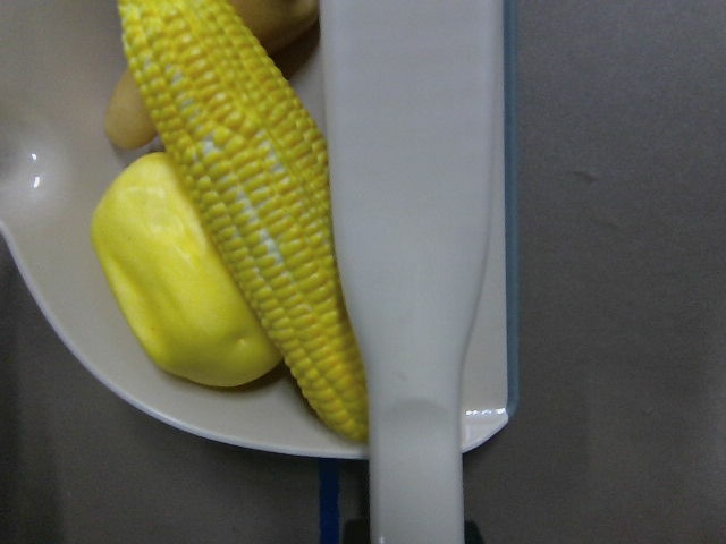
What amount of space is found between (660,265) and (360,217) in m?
0.133

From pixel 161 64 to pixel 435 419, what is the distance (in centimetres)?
13.0

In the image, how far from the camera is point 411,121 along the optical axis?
0.390 feet

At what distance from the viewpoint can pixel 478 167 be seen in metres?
0.119

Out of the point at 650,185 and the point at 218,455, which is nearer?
the point at 650,185

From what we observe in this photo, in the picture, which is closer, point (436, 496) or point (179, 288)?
point (436, 496)

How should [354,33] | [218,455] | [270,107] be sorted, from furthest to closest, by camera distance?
[218,455] > [270,107] > [354,33]

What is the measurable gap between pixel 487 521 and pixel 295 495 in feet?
0.284

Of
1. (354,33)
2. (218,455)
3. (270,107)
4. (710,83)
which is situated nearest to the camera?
(354,33)

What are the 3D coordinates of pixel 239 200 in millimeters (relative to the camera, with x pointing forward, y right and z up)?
(159, -38, 21)

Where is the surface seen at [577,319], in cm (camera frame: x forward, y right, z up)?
(20.3, 8.3, -1.9)

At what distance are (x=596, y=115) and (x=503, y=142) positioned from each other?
0.115ft

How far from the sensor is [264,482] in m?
0.246

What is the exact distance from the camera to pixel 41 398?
28.2 centimetres

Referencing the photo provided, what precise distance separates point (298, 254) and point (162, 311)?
2.21 inches

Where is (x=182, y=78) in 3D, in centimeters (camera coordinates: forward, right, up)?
(15.8, -5.5, 5.8)

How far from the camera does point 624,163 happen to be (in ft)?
0.641

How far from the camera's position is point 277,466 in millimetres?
244

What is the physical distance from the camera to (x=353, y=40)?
0.117 m

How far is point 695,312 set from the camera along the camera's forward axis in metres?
0.193

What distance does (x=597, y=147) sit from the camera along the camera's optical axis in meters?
0.198

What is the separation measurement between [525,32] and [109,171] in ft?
0.597

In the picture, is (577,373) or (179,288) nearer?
(179,288)
